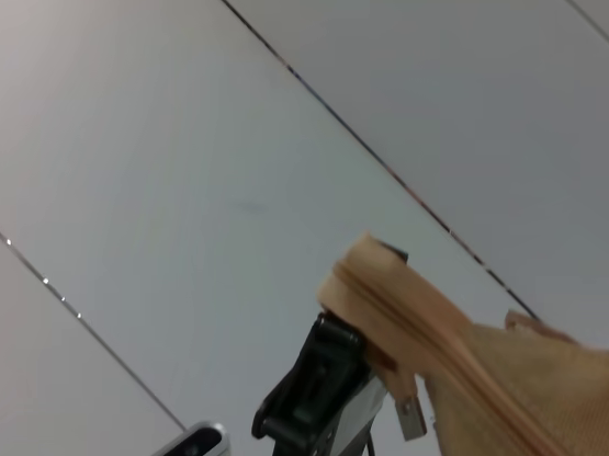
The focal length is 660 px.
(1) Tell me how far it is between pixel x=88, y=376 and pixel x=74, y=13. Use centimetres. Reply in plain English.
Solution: distance from pixel x=88, y=376 to pixel x=74, y=13 is roughly 44.7 centimetres
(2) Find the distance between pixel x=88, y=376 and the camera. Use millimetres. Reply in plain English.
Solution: Pixel x=88, y=376 appears at a camera distance of 758 millimetres.
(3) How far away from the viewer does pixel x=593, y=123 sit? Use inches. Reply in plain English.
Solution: The camera is separated from pixel x=593, y=123 by 21.6 inches.
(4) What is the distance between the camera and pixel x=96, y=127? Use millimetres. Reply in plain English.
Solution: The depth of pixel x=96, y=127 is 817 millimetres.
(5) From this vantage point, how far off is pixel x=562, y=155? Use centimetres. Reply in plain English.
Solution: From where the picture was taken, pixel x=562, y=155 is about 60.1 centimetres away.
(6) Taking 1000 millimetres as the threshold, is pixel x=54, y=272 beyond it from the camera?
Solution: no
